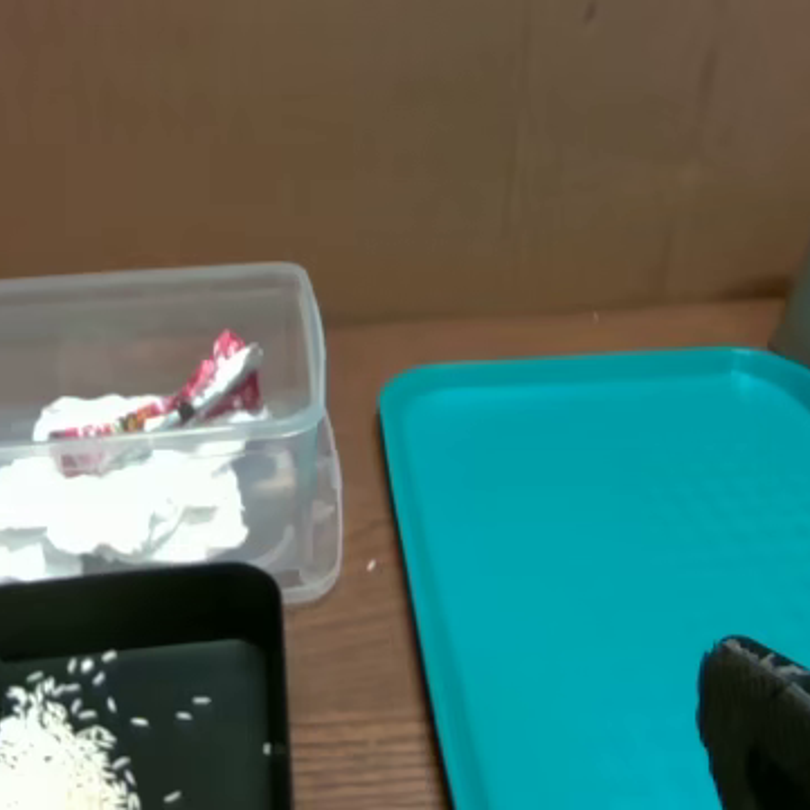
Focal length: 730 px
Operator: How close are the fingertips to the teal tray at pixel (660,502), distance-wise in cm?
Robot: approx. 36.4 centimeters
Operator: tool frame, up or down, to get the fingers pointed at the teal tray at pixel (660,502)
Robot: down
